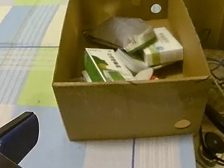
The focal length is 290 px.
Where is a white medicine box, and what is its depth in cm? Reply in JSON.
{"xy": [165, 46], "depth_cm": 52.9}
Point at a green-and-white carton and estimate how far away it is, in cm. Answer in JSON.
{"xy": [104, 64], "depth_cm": 47.6}
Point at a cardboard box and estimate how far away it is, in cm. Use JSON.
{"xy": [129, 107], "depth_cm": 39.7}
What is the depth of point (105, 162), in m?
0.42
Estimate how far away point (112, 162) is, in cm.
41.7
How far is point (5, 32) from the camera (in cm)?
68.0
